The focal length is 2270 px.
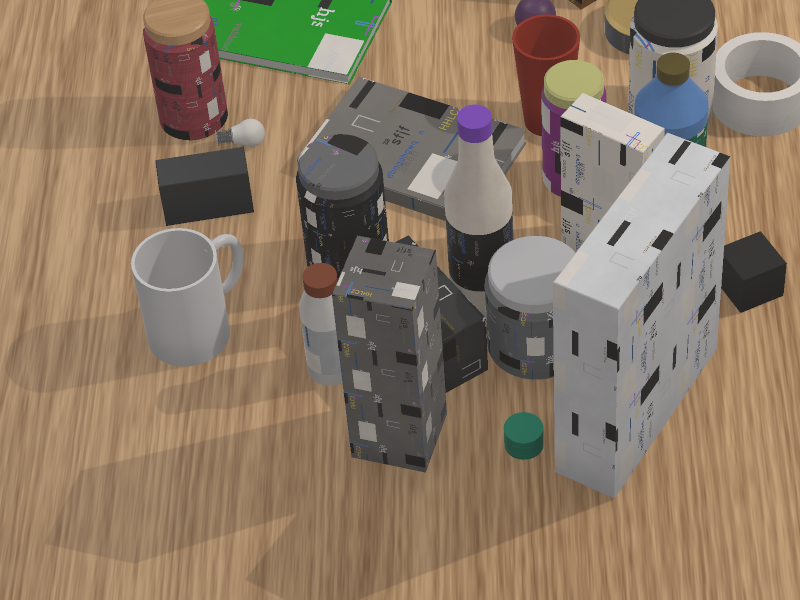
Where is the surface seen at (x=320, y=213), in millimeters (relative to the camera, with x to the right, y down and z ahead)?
(-72, -78, 2042)

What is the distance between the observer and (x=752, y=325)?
6.777ft

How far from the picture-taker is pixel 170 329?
2.035m

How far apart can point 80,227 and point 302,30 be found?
332mm

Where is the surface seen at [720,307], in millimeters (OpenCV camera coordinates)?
(295, 7, 2082)

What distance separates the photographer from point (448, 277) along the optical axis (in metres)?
2.126

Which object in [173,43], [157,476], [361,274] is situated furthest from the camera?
[173,43]

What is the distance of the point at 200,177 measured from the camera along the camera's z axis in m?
2.156

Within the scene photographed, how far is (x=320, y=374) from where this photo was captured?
203.8cm

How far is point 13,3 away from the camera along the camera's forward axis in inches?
95.48

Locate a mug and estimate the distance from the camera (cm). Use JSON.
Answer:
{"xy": [191, 309], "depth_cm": 201.8}

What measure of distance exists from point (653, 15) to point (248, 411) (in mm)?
540

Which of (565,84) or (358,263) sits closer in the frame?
(358,263)

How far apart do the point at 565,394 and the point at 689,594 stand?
0.639ft

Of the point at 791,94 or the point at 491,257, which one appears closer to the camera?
the point at 491,257

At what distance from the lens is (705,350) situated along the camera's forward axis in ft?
6.619

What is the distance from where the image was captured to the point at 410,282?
6.013ft

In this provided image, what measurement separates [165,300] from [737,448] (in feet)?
1.702
